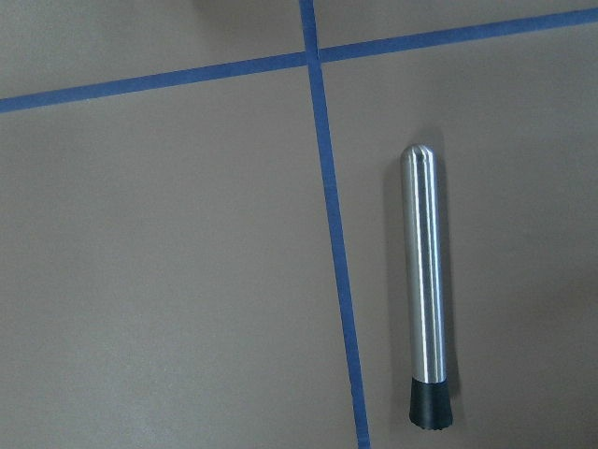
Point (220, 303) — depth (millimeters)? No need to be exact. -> Measured from the camera, point (220, 303) is 340 millimeters away.
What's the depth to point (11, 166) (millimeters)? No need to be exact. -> Along the camera's viewing axis, point (11, 166) is 330 millimeters out.
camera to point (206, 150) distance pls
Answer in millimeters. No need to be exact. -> The depth of point (206, 150) is 324 millimeters.
